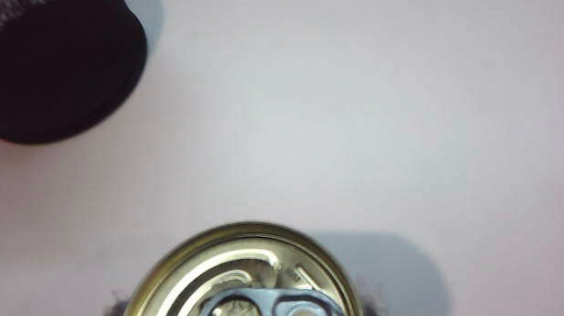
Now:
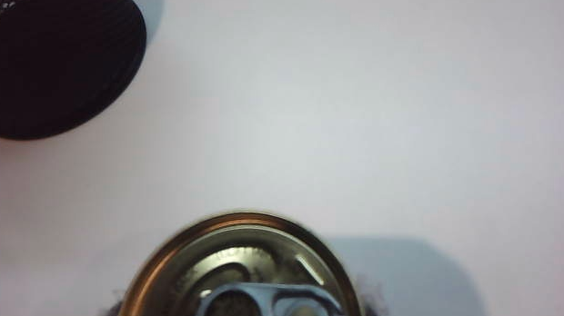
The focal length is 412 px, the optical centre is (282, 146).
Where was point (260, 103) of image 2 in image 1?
[254, 116]
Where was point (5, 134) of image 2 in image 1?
[10, 139]
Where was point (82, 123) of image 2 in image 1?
[84, 130]
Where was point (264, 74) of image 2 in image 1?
[257, 88]
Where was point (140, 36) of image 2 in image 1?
[140, 50]
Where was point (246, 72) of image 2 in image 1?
[240, 86]
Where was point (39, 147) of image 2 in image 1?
[43, 152]
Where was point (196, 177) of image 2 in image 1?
[194, 183]
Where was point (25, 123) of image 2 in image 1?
[30, 129]
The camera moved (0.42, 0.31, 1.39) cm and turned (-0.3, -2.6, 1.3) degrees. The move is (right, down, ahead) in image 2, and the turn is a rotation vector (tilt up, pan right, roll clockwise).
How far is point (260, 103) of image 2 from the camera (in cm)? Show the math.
Match in image 1: (254, 116)
Lens distortion: small
With the camera's turn undone = (254, 116) rotated by (0.3, 2.6, -1.3) degrees = (272, 114)
Parallax in x = 272 - 260 = 12 px
Pixels from centre = 272 - 282 = -10 px
Depth = (focal length * move right - pixels from centre * move ahead) / parallax = (412 * 0.42 - (-10) * 1.39) / 12 = (173.04 - (-13.9)) / 12 = 186.94 / 12 = 15.6 cm
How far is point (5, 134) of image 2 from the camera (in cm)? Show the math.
Match in image 1: (10, 139)
Lens distortion: small
With the camera's turn undone = (10, 139) rotated by (0.3, 2.6, -1.3) degrees = (36, 143)
Parallax in x = 36 - 5 = 31 px
Pixels from centre = 36 - 282 = -246 px
Depth = (focal length * move right - pixels from centre * move ahead) / parallax = (412 * 0.42 - (-246) * 1.39) / 31 = (173.04 - (-341.94)) / 31 = 514.98 / 31 = 16.6 cm
